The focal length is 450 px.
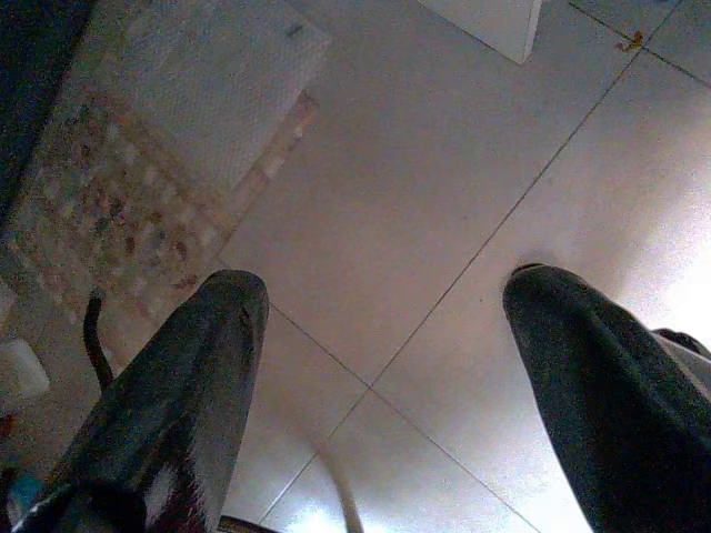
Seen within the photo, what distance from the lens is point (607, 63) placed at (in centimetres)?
53.6

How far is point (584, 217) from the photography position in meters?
0.558

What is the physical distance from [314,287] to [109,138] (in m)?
0.462

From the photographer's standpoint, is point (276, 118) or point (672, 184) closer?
point (672, 184)

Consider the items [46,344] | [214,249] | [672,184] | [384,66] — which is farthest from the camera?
[46,344]

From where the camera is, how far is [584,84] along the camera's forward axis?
0.544 metres

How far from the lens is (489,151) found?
58.3 centimetres

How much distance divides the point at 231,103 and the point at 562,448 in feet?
2.342

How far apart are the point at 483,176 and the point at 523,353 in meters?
0.523

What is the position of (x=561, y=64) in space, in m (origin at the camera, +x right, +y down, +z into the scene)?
(0.247, -0.244, 0.549)

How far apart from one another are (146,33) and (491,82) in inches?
22.30

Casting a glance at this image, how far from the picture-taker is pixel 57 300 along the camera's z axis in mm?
855

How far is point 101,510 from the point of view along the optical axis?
65 millimetres

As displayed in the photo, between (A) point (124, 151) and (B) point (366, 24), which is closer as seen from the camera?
(B) point (366, 24)

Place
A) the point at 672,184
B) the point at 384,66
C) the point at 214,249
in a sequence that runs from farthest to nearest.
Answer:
the point at 214,249 → the point at 384,66 → the point at 672,184

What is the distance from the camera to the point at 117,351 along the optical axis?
81.8cm

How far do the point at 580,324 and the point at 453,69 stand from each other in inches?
22.88

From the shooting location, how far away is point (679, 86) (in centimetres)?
51.8

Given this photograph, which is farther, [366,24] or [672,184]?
[366,24]

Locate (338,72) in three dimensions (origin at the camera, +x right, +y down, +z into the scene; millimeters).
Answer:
(-30, -271, 635)

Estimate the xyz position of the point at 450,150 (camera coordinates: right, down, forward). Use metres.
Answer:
(0.121, -0.151, 0.598)

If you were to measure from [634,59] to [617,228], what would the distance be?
19.8cm

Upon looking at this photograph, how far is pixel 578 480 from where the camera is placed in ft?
0.251
